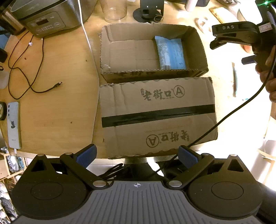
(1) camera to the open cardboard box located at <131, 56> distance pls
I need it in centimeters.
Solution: 30.3 cm
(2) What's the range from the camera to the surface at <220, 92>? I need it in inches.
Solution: 12.6 in
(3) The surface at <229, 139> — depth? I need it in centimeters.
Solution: 31.6 cm
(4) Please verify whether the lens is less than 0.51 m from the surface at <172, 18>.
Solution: Yes
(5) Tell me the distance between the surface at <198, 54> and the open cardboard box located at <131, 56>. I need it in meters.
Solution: 0.169 m
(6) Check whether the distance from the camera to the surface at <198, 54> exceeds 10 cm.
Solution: Yes
